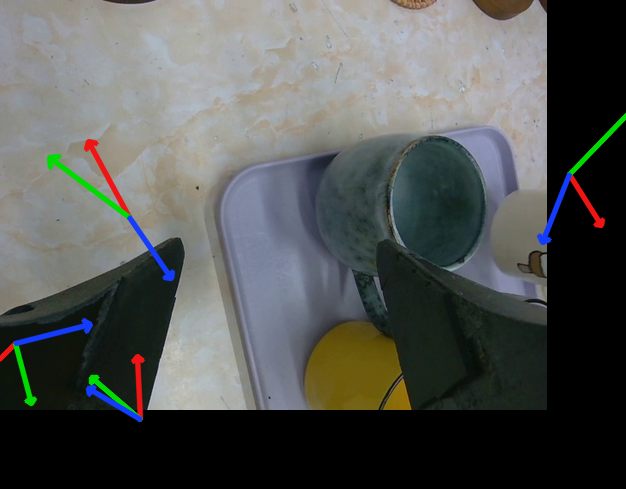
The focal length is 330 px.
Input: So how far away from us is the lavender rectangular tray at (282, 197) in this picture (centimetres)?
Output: 24.5 cm
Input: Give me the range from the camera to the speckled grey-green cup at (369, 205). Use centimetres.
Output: 18.3 cm
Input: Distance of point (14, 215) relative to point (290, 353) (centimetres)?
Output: 19.6 cm
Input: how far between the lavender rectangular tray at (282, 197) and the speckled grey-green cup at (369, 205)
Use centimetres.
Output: 7.8 cm
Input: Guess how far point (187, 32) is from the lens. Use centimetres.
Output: 22.6 cm
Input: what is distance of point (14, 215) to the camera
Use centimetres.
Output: 18.4 cm
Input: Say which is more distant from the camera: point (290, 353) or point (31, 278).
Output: point (290, 353)
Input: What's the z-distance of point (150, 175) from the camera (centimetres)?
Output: 21.3 cm
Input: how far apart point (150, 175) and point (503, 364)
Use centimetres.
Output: 20.1 cm
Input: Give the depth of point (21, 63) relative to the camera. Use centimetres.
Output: 18.9 cm
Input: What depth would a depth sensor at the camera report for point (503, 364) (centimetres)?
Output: 6.5 cm
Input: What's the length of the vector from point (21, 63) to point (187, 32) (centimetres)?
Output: 10.0 cm
